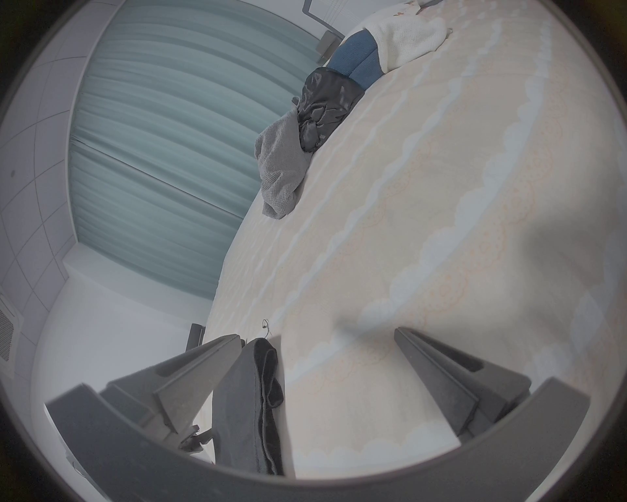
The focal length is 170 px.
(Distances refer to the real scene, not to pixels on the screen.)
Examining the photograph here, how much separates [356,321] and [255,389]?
131 mm

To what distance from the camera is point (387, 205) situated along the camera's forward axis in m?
0.120

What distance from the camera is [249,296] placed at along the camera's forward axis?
1.095 feet

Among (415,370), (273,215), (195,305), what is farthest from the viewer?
(195,305)

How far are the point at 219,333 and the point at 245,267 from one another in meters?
0.259

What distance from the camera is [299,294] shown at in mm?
178

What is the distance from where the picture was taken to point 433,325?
0.219 ft

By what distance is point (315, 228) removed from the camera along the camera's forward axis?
0.203 metres

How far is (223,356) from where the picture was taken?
72mm

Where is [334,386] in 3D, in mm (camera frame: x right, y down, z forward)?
(15, 92, 97)

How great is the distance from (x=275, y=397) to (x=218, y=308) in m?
0.725

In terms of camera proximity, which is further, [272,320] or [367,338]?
[272,320]

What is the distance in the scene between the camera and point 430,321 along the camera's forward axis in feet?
0.225

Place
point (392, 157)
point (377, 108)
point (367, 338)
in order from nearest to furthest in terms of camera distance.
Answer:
point (367, 338)
point (392, 157)
point (377, 108)

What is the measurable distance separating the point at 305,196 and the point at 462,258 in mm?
247

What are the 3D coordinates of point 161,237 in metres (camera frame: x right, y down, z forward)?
(-1.754, -0.160, 1.550)

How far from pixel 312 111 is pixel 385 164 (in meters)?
0.257

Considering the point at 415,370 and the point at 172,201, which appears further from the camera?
the point at 172,201

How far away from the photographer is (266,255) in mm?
329

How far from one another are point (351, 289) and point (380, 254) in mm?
34

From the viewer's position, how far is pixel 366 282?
11.2 cm

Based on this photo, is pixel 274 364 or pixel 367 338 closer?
pixel 367 338

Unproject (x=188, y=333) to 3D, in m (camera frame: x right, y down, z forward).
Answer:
(-1.892, 1.244, 2.053)
